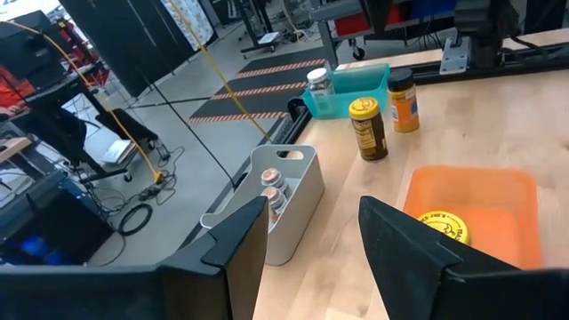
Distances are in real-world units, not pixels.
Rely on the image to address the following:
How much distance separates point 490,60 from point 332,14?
186.0 cm

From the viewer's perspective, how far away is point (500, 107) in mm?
511

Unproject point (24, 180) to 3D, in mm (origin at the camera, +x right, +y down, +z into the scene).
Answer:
(-2104, 145, 2286)

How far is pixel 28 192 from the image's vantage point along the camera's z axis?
1890mm

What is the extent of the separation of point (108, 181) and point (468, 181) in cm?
325.9

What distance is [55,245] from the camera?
1905mm

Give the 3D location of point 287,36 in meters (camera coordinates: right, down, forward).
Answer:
(0.012, -1.906, 4.347)

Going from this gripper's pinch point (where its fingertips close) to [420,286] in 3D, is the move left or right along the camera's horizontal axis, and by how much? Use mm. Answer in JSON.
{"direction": "right", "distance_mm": 21}

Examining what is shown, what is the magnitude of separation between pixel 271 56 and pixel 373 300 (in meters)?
4.085

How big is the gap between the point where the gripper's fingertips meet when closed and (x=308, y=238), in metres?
0.351

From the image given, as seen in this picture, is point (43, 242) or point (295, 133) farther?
point (43, 242)

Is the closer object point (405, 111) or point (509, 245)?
point (509, 245)

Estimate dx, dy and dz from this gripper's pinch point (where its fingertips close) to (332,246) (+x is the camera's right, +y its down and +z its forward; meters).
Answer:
(0.056, 0.103, 0.310)

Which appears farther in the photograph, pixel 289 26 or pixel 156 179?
pixel 289 26

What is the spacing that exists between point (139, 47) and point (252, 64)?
222.2 cm

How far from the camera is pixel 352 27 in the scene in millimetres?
2261

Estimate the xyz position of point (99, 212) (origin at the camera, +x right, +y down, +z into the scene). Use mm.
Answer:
(-1449, 380, 2205)

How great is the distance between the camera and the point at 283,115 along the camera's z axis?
2625 mm

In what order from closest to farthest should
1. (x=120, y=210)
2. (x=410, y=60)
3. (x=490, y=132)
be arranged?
(x=490, y=132), (x=410, y=60), (x=120, y=210)

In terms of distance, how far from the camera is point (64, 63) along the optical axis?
8.109 feet

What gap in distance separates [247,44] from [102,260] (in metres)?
4.071

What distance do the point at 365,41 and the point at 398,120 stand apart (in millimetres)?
2920

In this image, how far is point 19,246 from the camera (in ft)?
5.759

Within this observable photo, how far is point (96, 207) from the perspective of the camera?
86.80 inches

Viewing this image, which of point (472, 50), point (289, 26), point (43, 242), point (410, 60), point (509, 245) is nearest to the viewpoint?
point (509, 245)

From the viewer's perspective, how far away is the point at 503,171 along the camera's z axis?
0.332 meters

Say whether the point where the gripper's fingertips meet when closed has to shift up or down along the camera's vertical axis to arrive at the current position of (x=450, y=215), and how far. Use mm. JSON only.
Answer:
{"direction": "down", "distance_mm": 30}
